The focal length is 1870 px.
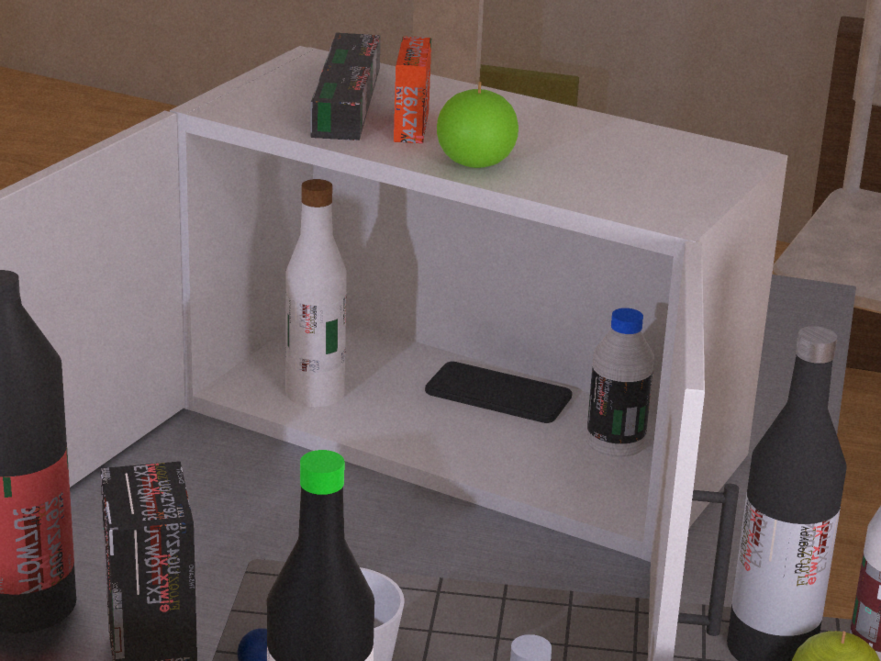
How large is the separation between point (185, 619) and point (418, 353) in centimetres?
59.1

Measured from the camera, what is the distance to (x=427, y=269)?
6.513ft

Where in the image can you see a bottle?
[620, 387]

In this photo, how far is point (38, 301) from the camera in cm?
165.7

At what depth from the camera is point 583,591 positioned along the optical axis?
166.1 cm

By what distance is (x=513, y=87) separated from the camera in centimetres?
396.2

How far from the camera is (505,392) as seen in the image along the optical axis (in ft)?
6.306

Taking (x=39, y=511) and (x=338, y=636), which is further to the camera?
(x=39, y=511)

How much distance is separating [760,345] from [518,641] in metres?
0.538

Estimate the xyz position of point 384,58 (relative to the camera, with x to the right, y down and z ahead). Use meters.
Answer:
(-0.135, -0.651, 4.475)

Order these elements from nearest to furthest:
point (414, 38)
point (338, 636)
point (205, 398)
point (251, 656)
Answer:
1. point (338, 636)
2. point (251, 656)
3. point (414, 38)
4. point (205, 398)

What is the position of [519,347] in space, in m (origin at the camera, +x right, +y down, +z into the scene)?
(0.083, 0.018, 1.966)

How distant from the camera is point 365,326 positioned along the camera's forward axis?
2057 mm

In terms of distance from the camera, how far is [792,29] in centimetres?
399.4

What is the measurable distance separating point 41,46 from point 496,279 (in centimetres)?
325.7

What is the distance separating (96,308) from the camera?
173.7cm

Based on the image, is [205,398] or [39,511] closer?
[39,511]

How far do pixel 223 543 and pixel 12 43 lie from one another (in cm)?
352.7
